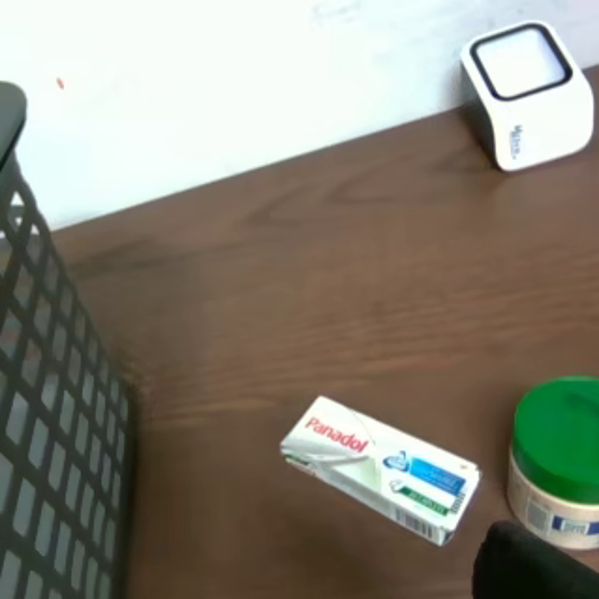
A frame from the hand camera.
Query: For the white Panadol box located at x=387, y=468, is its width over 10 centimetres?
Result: No
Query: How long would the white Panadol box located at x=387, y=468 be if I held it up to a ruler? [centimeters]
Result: 12.1
